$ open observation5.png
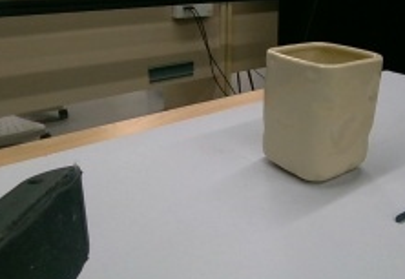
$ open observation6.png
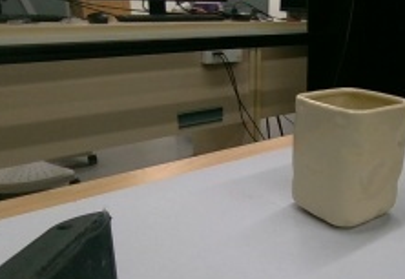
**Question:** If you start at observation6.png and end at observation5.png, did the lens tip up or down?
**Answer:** down

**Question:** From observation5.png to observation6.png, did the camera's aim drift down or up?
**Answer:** up

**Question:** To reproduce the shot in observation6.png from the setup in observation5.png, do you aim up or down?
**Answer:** up

